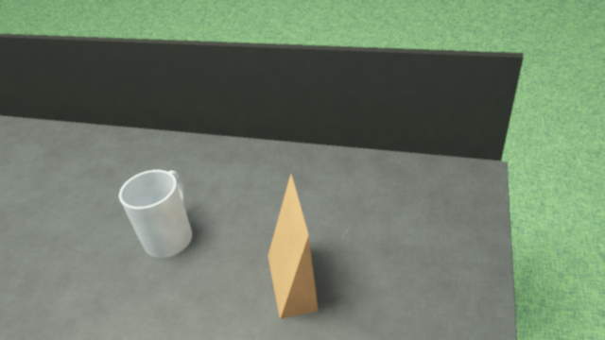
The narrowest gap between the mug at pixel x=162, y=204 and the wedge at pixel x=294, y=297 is 0.152 m.
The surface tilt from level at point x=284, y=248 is 71 deg.
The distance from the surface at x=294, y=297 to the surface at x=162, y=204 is 0.265 m.
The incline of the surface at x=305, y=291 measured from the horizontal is 90 deg.
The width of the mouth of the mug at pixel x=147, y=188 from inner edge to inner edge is 0.089 m.
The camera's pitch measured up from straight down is 50 deg.
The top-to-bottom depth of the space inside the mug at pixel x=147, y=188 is 0.119 m.
